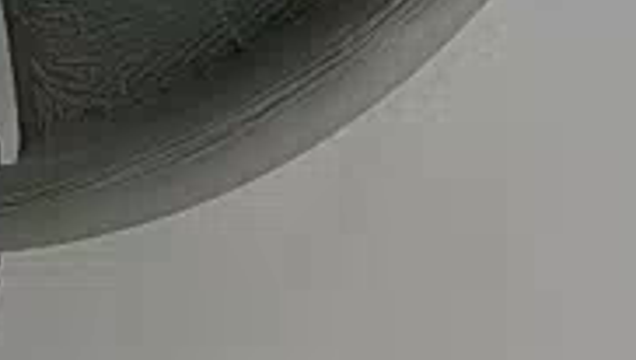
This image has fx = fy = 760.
[INFO] the spot at x=372, y=274-the spot at x=316, y=33 closer to camera: The spot at x=316, y=33
[INFO] further back: the spot at x=89, y=113 or the spot at x=330, y=256: The spot at x=330, y=256
[INFO] camera depth of the spot at x=253, y=211: 25 cm
[INFO] the spot at x=553, y=235 to the spot at x=330, y=256 dist: 7 cm
[INFO] the spot at x=553, y=235 depth (from camera): 24 cm
[INFO] the spot at x=386, y=270 camera range: 25 cm
